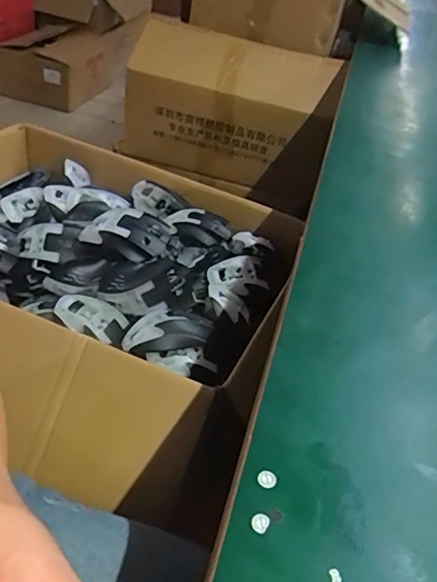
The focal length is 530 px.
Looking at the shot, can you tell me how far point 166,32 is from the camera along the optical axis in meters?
1.222

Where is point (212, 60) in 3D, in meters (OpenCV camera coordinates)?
(-0.012, -0.501, 1.133)

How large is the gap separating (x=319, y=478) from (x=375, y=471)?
3.6 centimetres

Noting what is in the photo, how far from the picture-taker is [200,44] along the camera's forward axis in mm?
1159

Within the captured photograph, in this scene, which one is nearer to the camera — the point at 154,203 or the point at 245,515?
the point at 245,515

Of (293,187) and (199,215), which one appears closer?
(199,215)

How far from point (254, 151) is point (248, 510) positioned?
99.0 centimetres

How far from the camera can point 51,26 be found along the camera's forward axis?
231.7 cm

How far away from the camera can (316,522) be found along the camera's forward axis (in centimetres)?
28.2

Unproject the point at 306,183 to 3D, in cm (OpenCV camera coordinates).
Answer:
(18.0, -22.0, 106.9)

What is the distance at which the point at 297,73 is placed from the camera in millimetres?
1165

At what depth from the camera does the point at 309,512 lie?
0.938 feet

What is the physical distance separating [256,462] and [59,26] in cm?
248.0

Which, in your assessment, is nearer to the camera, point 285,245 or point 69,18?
point 285,245

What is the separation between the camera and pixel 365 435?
33.2 centimetres

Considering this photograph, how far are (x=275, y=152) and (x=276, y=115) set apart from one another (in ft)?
0.266

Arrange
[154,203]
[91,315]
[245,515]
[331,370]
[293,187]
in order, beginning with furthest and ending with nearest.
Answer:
[293,187] → [154,203] → [91,315] → [331,370] → [245,515]

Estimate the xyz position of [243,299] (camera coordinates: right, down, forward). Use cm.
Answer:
(3.2, 1.1, 68.6)

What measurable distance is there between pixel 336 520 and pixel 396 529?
0.108 ft

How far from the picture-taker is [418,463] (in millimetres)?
318

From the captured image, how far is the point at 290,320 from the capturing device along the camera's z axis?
0.399 meters

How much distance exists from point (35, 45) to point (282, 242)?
1901 mm

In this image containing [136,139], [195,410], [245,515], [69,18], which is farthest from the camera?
[69,18]
